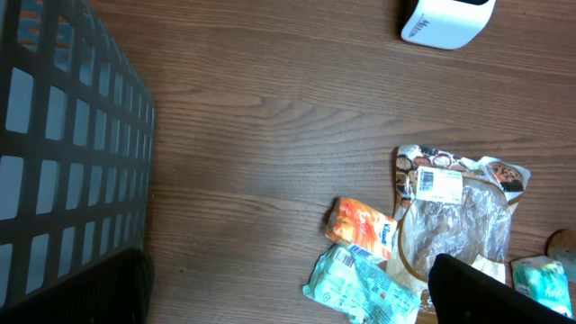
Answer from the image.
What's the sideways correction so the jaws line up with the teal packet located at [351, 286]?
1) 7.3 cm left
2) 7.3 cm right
2
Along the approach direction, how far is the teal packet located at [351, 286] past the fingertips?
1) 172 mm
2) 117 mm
1
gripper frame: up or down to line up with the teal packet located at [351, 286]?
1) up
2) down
2
